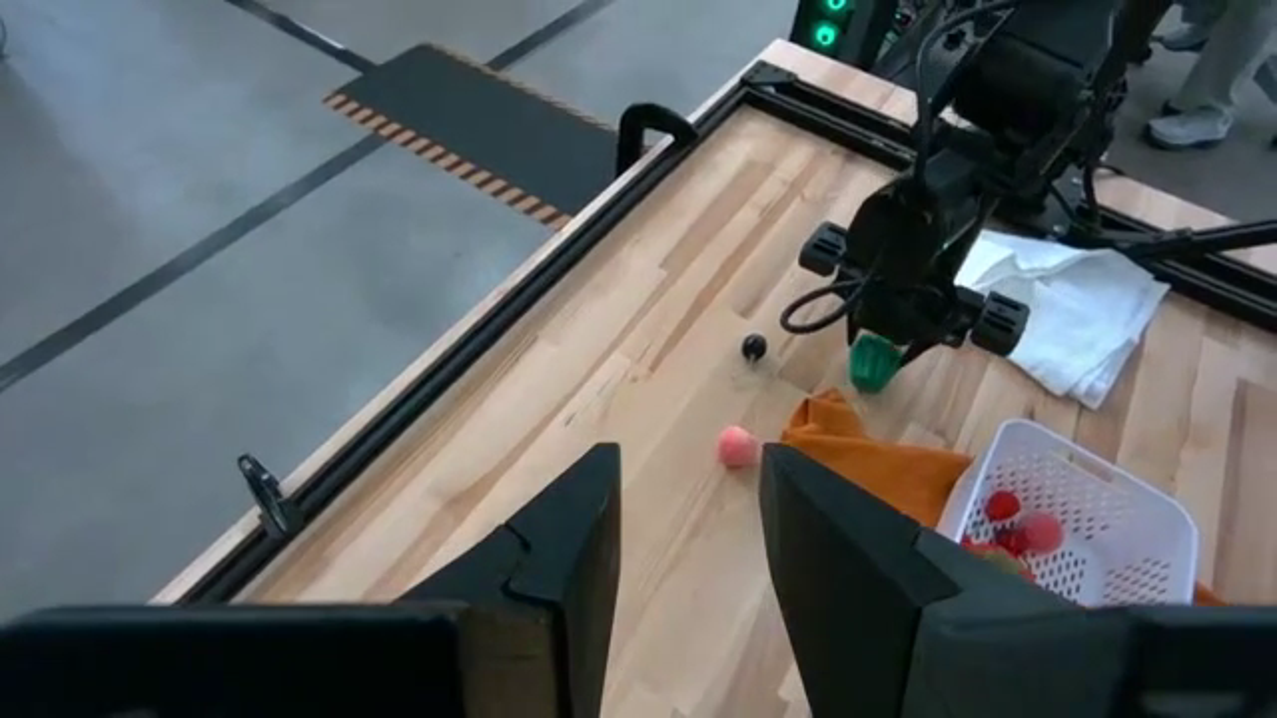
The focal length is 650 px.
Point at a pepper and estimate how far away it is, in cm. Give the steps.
Position in the image: (874, 359)
Endpoints: (848, 352), (893, 375)
Apparent span = √((893 - 848)² + (375 - 352)²) = 51 px
Actual span ≈ 4.4 cm
Depth = focal length · actual span / apparent span = 650 · 4.4 / 51 = 56.1 cm
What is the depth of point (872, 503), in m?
0.082
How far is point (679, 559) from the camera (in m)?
0.511
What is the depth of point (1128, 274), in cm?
72.4
